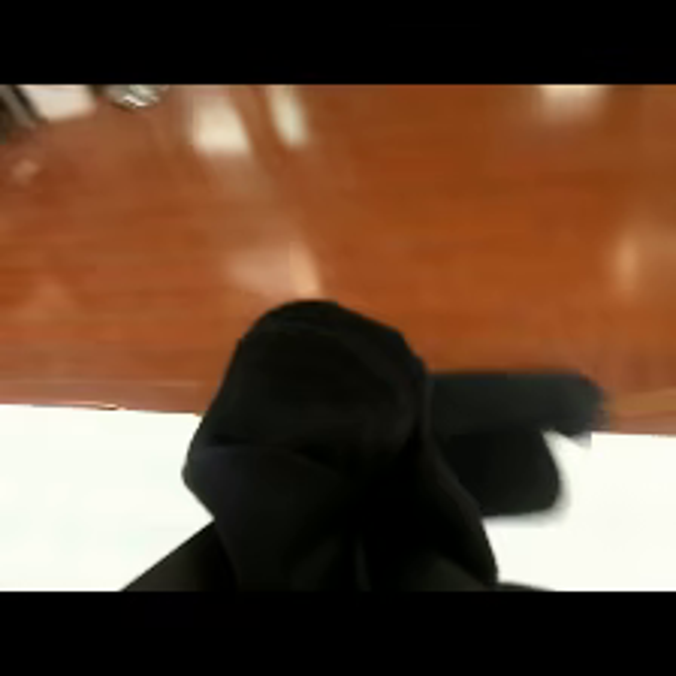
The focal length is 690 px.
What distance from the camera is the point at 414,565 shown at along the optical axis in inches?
5.57
